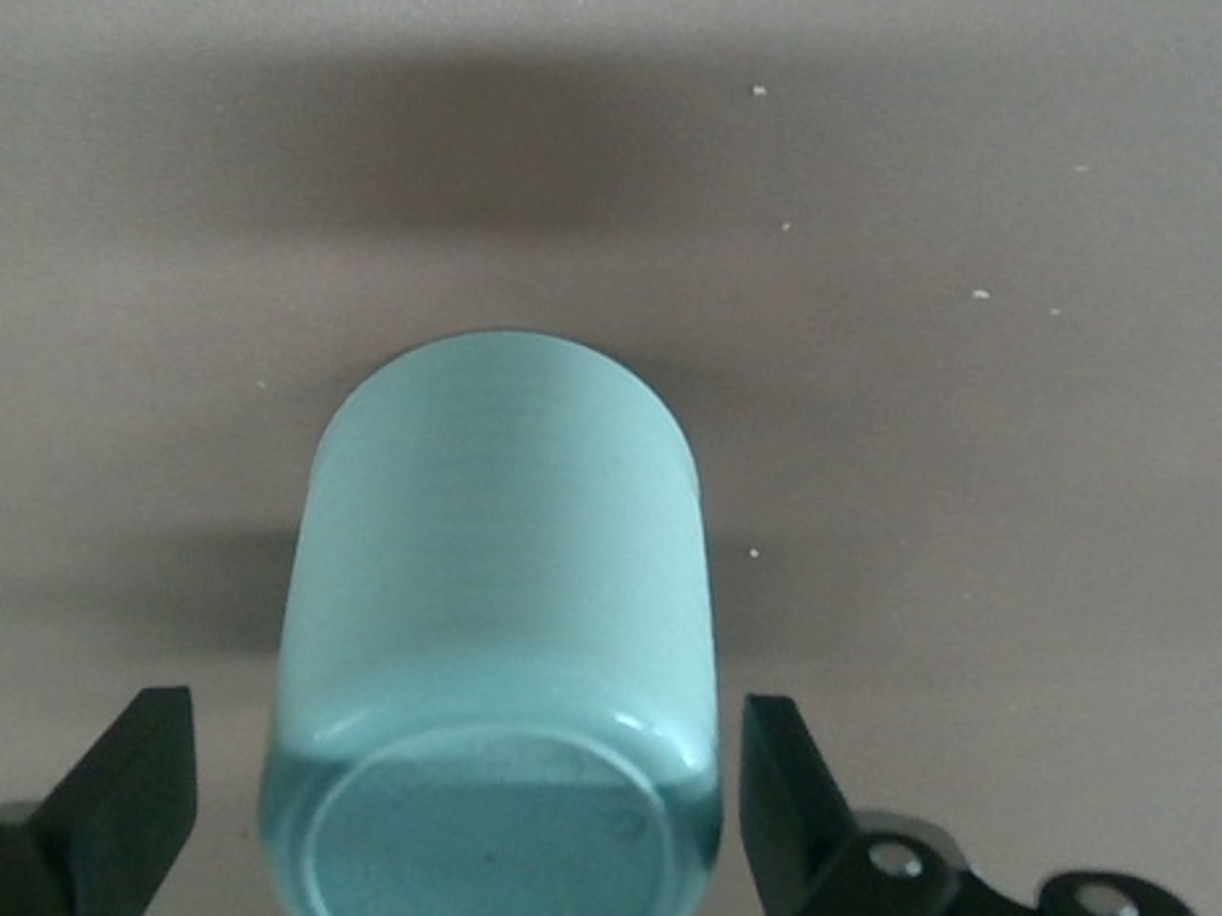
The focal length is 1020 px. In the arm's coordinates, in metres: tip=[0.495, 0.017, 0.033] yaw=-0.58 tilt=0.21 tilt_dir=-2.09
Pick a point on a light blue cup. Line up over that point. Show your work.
Light blue cup: at (493, 804)
Spot straight below the gripper: (476, 726)
Gap right in the picture ~ 0.004 m
Gap up in the picture ~ 0.027 m (measured in the arm's xy plane; from this camera angle, the point appears below the landing spot)
Picture right, in the arm's axes = (cos(yaw), sin(yaw)) = (cos(-0.58), sin(-0.58)) = (0.836, -0.548)
Picture up, in the arm's axes = (-sin(yaw), cos(yaw)) = (0.548, 0.836)
Move = gap right * picture right + gap up * picture up = 0.004 * (0.836, -0.548) + 0.027 * (0.548, 0.836) = (0.018, 0.020) m
Target = tip + move = (0.495, 0.017) + (0.018, 0.020) = (0.513, 0.037) m
Distance to move = sqrt(0.018**2 + 0.020**2) = 0.027 m
Lined up to begin with (within 0.02 m)? 0.027 >= 0.02, so no
